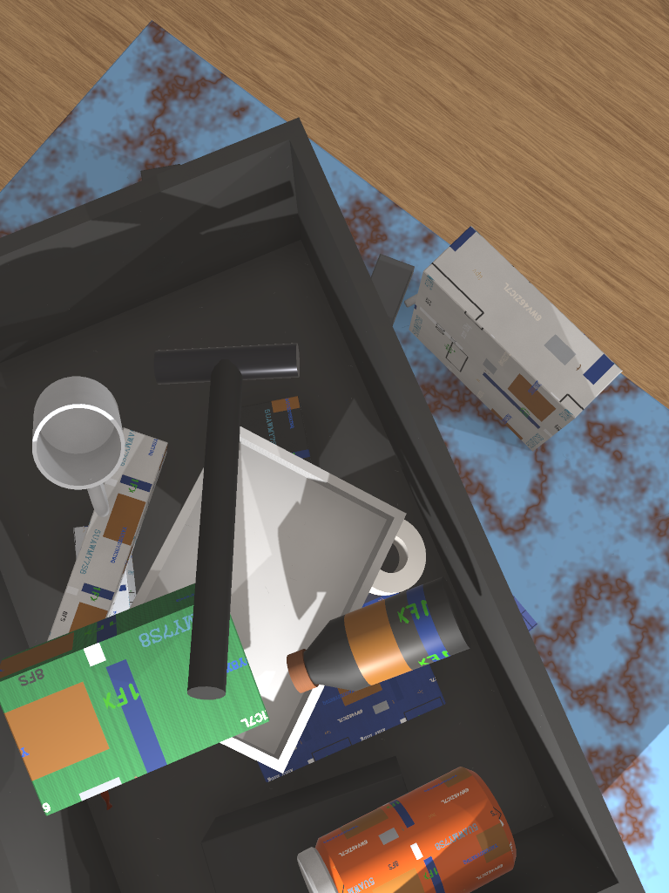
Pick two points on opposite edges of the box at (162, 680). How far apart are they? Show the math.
Physical size ≈ 16.1 cm
Edge pixels: (15, 741), (242, 647)
Apparent size = sqrt((242 - 15)^2 + (741 - 647)^2) = 246 px
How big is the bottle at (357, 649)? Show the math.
Physical size ≈ 13.3 cm
Edge pixels: (290, 675), (459, 611)
Apparent size = sqrt((459 - 290)^2 + (675 - 611)^2) = 181 px
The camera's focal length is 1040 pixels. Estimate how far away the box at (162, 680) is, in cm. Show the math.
Depth = focal length * physical size / apparent size = 1040 * 16.1 / 246 = 68.1 cm
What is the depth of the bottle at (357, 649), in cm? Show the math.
Depth = focal length * physical size / apparent size = 1040 * 13.3 / 181 = 76.4 cm
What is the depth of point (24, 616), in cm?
94.0
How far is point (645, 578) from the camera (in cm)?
94.4
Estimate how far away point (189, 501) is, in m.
0.79
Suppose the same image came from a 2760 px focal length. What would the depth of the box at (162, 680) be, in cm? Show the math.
Depth = focal length * physical size / apparent size = 2760 * 16.1 / 246 = 180.6 cm
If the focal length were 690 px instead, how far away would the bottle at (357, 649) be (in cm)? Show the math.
Depth = focal length * physical size / apparent size = 690 * 13.3 / 181 = 50.7 cm
